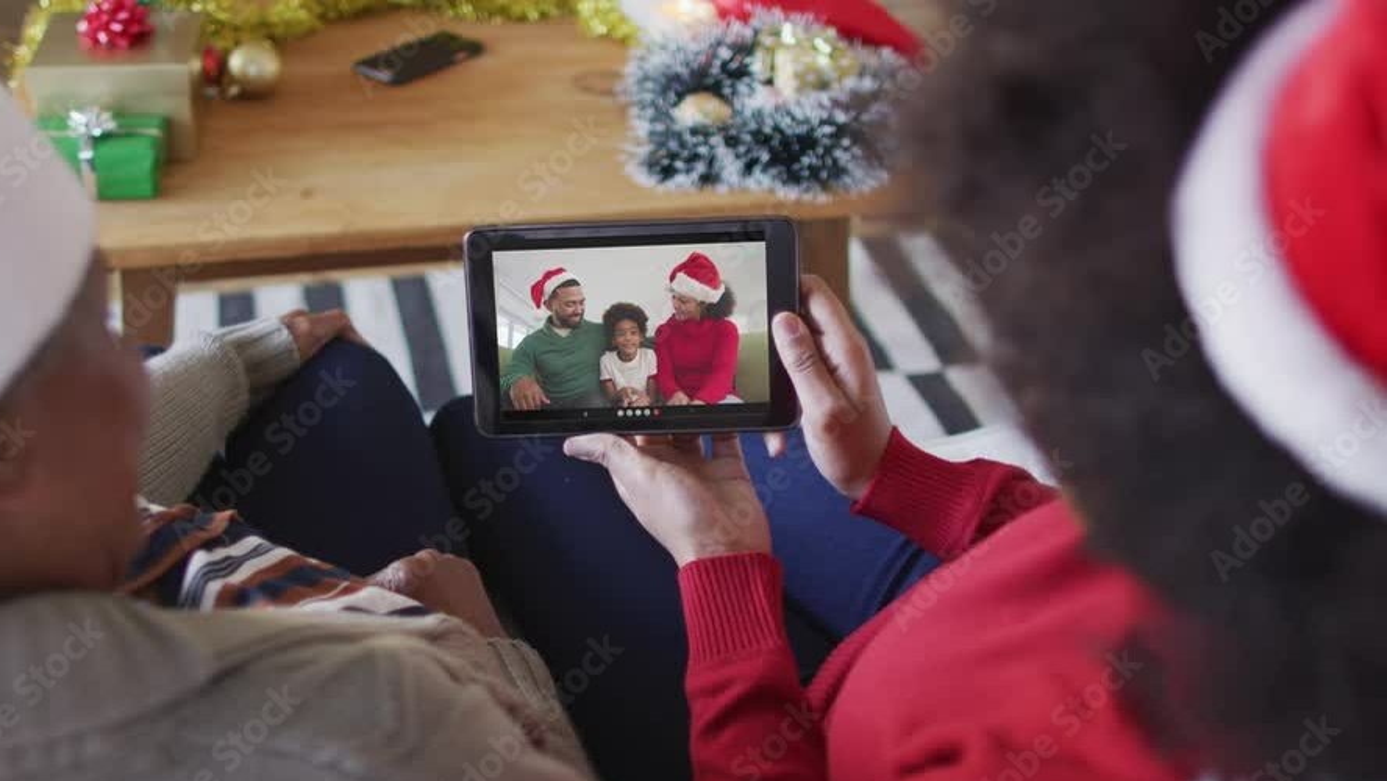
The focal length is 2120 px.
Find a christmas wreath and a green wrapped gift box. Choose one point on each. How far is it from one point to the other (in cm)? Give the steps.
Christmas wreath: pixel (761, 106), depth ~ 199.2 cm
Green wrapped gift box: pixel (117, 153), depth ~ 191.9 cm
Difference across the image ~ 58.9 cm
Depth difference = 199.2 - 191.9 = 7.3 cm
Total distance = sqrt(difference across the image**2 + depth difference**2) = sqrt(58.9**2 + 7.3**2) = 59.4 cm
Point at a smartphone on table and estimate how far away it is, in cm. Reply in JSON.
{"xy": [417, 58], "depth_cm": 214.6}
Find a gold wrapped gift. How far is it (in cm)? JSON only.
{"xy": [124, 75], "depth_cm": 197.0}
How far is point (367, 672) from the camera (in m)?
1.18
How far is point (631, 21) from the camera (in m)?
2.20
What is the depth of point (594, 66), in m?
2.18
